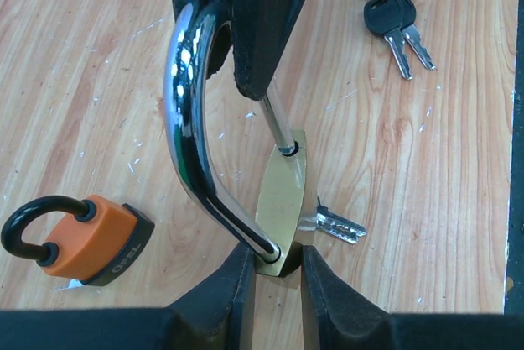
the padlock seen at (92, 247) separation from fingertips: 4 inches
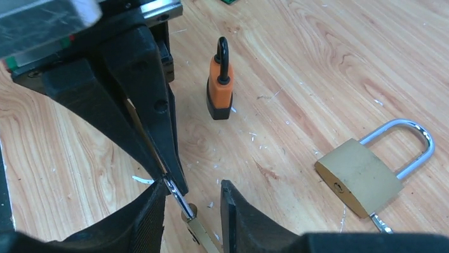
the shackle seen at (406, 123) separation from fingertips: 9 inches
